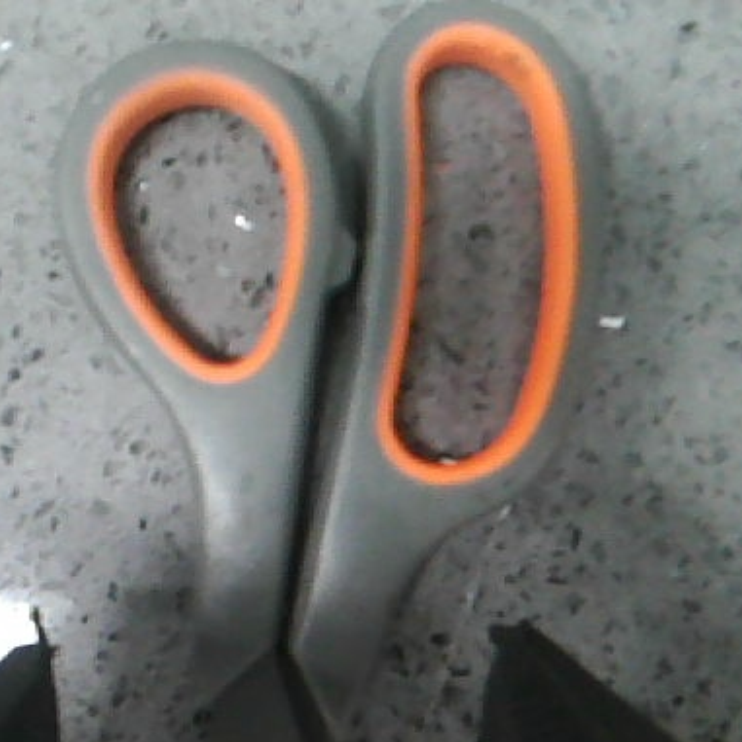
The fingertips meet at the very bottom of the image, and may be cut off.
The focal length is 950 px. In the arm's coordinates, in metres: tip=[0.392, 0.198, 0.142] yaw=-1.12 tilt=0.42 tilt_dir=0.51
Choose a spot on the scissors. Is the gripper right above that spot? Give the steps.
Scissors: at (314, 556)
Going straight down, the gripper lands at: (287, 679)
Offset right in the picture ≈ 0.004 m
Offset up in the picture ≈ 0.017 m
Picture right, in the arm's axes = (cos(yaw), sin(yaw)) = (cos(-1.12), sin(-1.12)) = (0.436, -0.900)
Picture up, in the arm's axes = (-sin(yaw), cos(yaw)) = (0.900, 0.436)
Move = offset right · picture right + offset up · picture up = 0.004 · (0.436, -0.900) + 0.017 · (0.900, 0.436) = (0.017, 0.004) m
New position = tip + move = (0.392, 0.198) + (0.017, 0.004) = (0.409, 0.202) m
Length of the move = √(0.017² + 0.004²) = 0.017 m
Lined up (within 0.02 m)? 0.017 < 0.02, so yes
